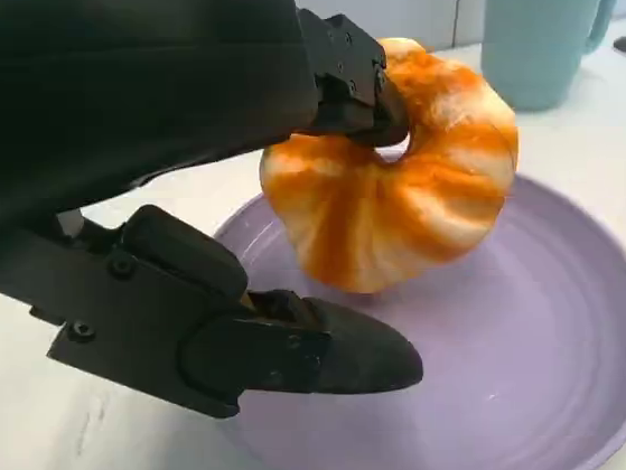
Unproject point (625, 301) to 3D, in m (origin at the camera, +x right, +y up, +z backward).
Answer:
(0.136, -0.029, -0.187)

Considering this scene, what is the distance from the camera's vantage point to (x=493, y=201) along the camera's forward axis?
151 millimetres

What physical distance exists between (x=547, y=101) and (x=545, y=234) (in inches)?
6.70

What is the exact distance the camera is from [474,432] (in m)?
0.171

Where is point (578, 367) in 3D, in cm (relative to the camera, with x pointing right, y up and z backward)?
(11.2, -5.6, -18.2)

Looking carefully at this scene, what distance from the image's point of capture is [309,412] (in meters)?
0.185

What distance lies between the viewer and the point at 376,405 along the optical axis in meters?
0.185

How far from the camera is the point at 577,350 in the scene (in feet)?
0.615

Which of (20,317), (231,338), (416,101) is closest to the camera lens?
(231,338)

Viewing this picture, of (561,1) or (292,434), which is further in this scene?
(561,1)

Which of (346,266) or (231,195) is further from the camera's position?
(231,195)

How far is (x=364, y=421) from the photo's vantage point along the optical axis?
18.0 cm

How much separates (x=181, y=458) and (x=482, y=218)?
0.501 ft

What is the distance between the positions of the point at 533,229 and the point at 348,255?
12.0cm

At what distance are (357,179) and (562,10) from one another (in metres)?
0.229

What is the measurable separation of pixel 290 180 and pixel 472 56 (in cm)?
35.6

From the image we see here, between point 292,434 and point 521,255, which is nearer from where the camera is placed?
point 292,434

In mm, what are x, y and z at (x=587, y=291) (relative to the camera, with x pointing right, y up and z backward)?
(129, -27, -203)

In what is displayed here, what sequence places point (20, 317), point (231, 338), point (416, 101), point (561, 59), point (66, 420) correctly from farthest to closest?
point (561, 59) > point (20, 317) > point (66, 420) > point (416, 101) > point (231, 338)

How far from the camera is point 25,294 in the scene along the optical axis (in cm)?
7.6

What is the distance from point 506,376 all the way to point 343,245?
9.1 centimetres

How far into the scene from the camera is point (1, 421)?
0.674 ft

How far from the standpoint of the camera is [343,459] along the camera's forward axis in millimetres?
168
